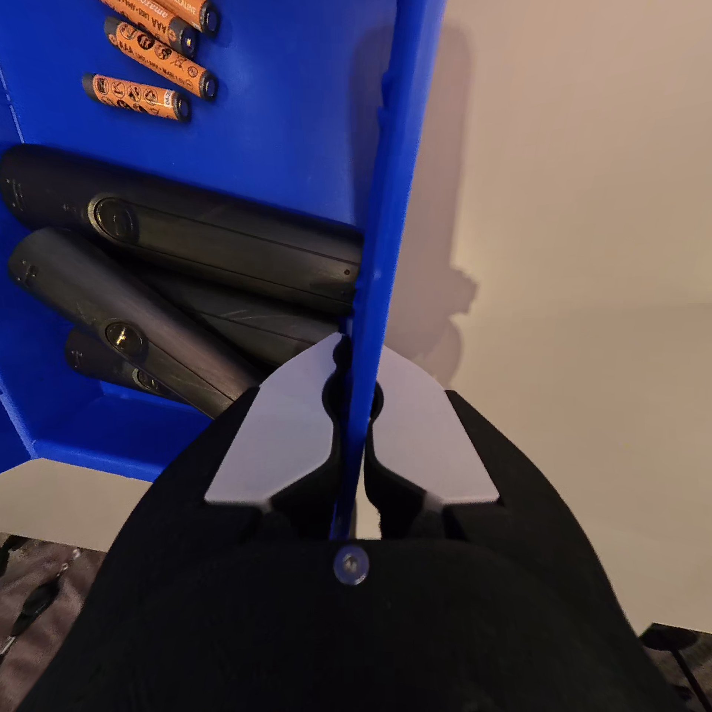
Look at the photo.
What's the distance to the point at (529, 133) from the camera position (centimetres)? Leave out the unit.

12.6

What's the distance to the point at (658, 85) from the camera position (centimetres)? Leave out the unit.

11.4

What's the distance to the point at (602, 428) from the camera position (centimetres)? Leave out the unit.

18.3

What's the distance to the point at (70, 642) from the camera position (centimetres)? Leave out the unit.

4.5

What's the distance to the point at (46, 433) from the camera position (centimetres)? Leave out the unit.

18.8

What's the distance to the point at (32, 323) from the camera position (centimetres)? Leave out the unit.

17.0

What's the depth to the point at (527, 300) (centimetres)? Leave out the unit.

15.6

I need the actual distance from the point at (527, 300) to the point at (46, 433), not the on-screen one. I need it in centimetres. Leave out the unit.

29.7

